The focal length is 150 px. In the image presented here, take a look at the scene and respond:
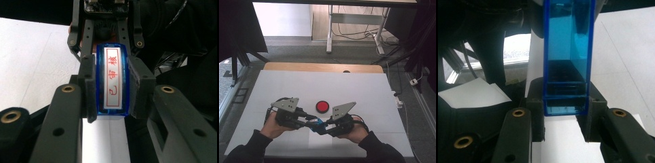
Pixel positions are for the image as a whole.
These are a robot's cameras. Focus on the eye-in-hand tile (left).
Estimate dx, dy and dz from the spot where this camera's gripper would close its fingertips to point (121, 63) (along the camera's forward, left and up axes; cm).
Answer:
(0.1, -1.1, 0.9)

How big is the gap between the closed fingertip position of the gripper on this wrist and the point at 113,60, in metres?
0.013

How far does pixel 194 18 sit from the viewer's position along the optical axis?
0.983 ft

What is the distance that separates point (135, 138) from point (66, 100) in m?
0.232

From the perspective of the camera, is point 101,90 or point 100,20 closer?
point 101,90

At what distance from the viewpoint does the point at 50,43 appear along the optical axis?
0.418 metres

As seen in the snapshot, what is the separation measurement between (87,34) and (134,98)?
0.090 m

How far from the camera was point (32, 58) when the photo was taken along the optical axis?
1.185ft

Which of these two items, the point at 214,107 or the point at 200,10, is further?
the point at 200,10

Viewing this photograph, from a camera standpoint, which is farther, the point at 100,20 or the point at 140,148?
the point at 140,148

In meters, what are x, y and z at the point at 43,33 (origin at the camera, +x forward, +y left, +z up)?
(0.447, 0.205, 0.149)

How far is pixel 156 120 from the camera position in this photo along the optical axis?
84 millimetres

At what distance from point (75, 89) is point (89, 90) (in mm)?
10

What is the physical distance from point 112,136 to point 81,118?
0.216 metres

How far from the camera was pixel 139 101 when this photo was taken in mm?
91

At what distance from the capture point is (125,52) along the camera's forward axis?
115mm

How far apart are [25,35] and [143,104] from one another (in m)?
0.453

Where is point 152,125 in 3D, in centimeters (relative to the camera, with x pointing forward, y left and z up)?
(8.5, -2.5, -2.5)

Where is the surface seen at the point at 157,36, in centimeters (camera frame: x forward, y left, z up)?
(30.3, -9.7, 9.0)

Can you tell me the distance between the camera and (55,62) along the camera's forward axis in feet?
1.208

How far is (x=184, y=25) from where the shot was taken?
1.015 ft

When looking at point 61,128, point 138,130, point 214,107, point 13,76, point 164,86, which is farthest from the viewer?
point 13,76

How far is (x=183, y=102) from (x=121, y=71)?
48mm

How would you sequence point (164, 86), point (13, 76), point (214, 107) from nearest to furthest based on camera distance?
point (164, 86), point (214, 107), point (13, 76)

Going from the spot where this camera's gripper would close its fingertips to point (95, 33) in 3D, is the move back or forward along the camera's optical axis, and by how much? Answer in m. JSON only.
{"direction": "forward", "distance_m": 0.077}

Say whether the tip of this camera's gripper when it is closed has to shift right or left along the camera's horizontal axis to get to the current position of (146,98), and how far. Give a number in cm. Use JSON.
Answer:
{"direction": "right", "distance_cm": 2.4}

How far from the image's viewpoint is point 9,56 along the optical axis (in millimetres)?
350
